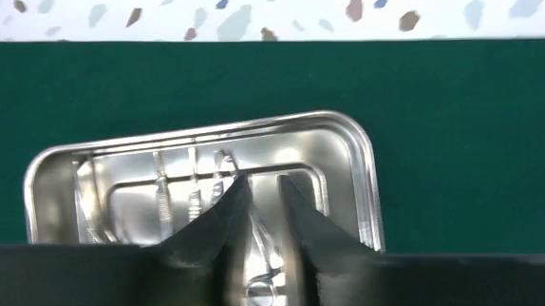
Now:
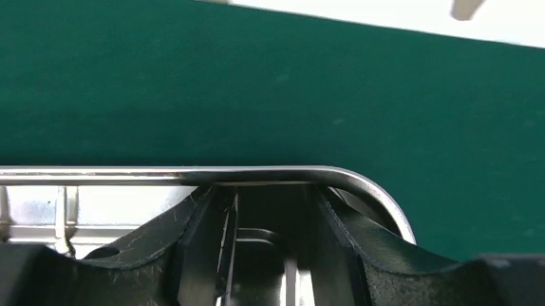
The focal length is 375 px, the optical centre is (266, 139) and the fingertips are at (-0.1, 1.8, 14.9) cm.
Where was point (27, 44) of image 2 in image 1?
[175, 76]
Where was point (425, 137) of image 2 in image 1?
[395, 97]
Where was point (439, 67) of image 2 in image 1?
[395, 58]
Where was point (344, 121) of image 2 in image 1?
[346, 94]
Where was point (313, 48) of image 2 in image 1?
[324, 57]
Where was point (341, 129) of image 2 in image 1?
[345, 100]
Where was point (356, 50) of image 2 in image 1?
[348, 55]
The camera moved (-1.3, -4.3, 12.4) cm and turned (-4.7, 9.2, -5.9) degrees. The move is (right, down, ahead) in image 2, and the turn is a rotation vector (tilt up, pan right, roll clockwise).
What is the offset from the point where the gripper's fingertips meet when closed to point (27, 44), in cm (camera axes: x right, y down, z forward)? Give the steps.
Same point in image 1: (175, 76)
Lens distortion: small
With the camera's turn undone = (175, 76) rotated by (4.7, -9.2, 5.9) degrees = (115, 27)
Disparity in x = 115 - 27 = 88 px
Pixels from centre = 115 - 266 = -151 px
Depth = (focal length * move right - pixels from centre * move ahead) / disparity = (375 * (-1.3) - (-151) * 12.4) / 88 = (-487.5 - (-1872.4)) / 88 = 1384.9 / 88 = 15.7 cm
Right of the camera: about -10.2 cm
Down from the camera: about -4.0 cm
Offset = (right, down, depth) - fingertips = (-10.2, -4.0, 15.7) - (-0.1, 1.8, 14.9) = (-10.1, -5.8, 0.8) cm
Would closing now pinch that exact spot? no
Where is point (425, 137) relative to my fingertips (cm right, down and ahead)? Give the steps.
Same point in image 1: (395, 97)
Lens distortion: small
With the camera's turn undone = (395, 97) rotated by (4.7, -9.2, 5.9) degrees = (337, 78)
Disparity in x = 337 - 425 = -88 px
Pixels from centre = 337 - 266 = 71 px
Depth = (focal length * move right - pixels from centre * move ahead) / disparity = (375 * (-1.3) - 71 * 12.4) / (-88) = (-487.5 - 880.4) / (-88) = -1367.9 / (-88) = 15.5 cm
Right of the camera = (x - centre x) * depth / focal length = (425 - 266) * 15.5 / 375 = 6.6 cm
Down from the camera = (y - centre y) * depth / focal length = (137 - 139) * 15.5 / 375 = -0.1 cm
Offset = (right, down, depth) - fingertips = (6.6, -0.1, 15.5) - (-0.1, 1.8, 14.9) = (6.7, -1.9, 0.6) cm
Would closing now pinch that exact spot? no
